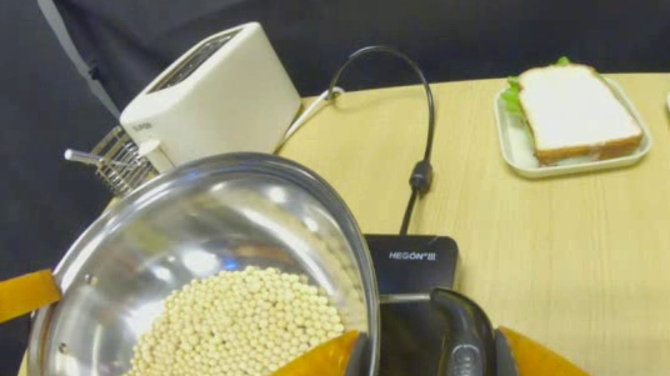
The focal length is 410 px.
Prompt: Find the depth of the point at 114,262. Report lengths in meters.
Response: 0.288 metres.

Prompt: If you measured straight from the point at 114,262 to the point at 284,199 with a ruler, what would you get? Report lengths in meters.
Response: 0.169 metres.

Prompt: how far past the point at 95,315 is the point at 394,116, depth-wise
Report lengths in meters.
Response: 0.242 metres.

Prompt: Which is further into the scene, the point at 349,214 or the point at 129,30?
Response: The point at 129,30.

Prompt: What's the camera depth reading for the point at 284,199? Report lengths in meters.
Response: 0.244 metres.

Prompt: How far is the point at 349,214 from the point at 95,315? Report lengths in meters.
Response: 0.248 metres.

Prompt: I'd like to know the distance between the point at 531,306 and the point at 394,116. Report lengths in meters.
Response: 0.337 metres.

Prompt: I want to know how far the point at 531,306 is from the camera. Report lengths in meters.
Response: 0.254 metres.

